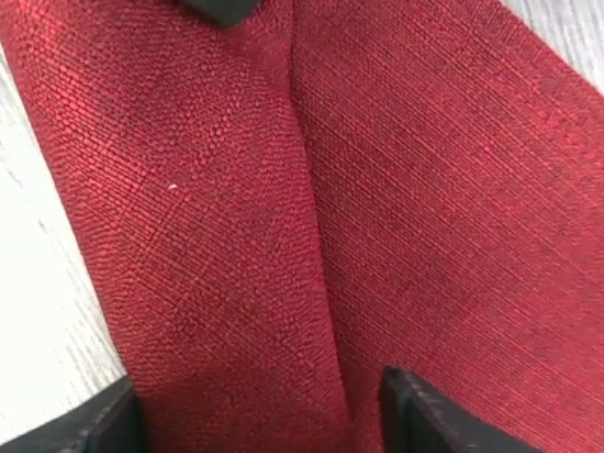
> How far forward along the gripper's pointing direction does the cloth at (361, 179) sit relative to the gripper's fingertips in mm?
That'd be 38 mm.
> Should the hand be moved left or right to match up with the cloth at (361, 179)?
Looks like right.
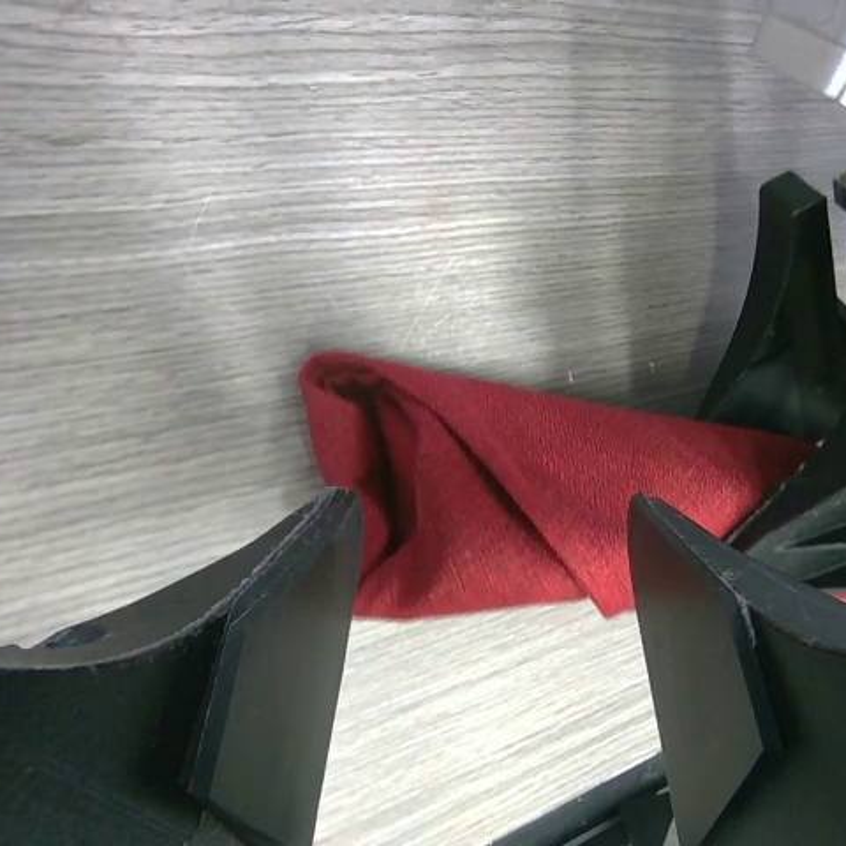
> How far forward along the gripper's pointing direction does the cloth at (497, 489) sit relative to the gripper's fingertips in mm?
That'd be 30 mm.
